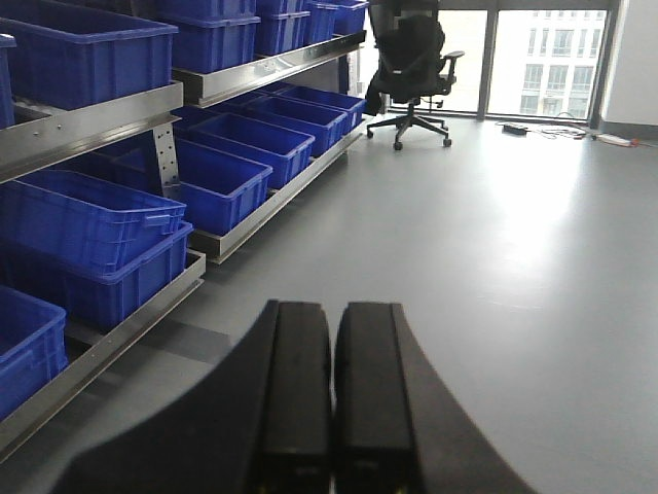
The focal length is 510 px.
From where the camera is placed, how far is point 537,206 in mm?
2594

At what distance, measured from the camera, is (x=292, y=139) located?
2.283m

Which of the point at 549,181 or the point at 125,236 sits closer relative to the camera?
the point at 125,236

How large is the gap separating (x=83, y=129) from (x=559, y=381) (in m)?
1.426

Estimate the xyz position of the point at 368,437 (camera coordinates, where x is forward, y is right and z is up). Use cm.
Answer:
(7.8, 0.8, -3.2)

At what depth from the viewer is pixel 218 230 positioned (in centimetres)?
171.0

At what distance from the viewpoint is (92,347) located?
3.886 ft

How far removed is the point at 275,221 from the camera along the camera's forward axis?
239.3cm

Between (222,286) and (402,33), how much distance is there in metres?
2.053

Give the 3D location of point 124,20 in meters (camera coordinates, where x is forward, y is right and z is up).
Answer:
(1.330, -0.499, 0.531)

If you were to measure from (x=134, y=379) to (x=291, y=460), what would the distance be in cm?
149.5

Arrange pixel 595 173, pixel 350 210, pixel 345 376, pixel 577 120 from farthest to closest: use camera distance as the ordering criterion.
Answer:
pixel 577 120
pixel 595 173
pixel 350 210
pixel 345 376

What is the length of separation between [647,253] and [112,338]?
2103 millimetres

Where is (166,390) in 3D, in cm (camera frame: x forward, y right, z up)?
(139.0, -41.1, -45.3)

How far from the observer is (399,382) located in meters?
0.090

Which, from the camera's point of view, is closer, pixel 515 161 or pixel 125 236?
pixel 125 236

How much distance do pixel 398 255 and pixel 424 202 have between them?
616 mm

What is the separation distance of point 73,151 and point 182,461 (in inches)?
45.67

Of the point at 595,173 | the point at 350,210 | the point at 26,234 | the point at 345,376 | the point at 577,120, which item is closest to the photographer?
the point at 345,376

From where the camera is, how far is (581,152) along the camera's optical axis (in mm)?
3404

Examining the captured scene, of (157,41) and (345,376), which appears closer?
(345,376)

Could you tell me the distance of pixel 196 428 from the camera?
0.242 ft

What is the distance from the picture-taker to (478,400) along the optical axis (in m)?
1.415
